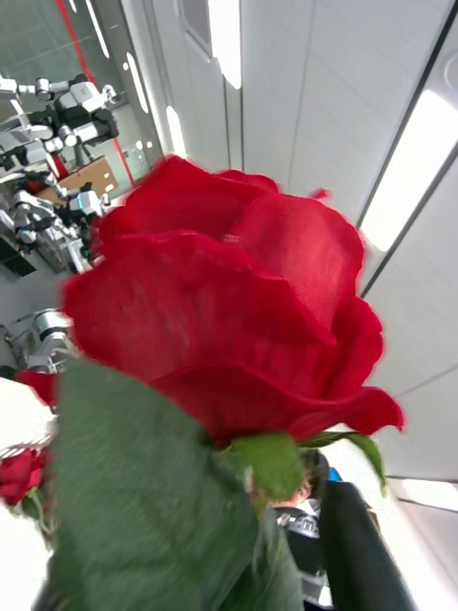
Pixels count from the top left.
How far is it from the spot at 371,296 over to the spot at 86,6? (Unit: feet) Just the number.
17.9
How much distance separates the camera from the spot at 389,442? (Unit: feet) Just the number.
15.3
Looking from the camera, how much further away is the spot at 86,6 than the spot at 370,31? (Unit: feet) Just the number.
10.0
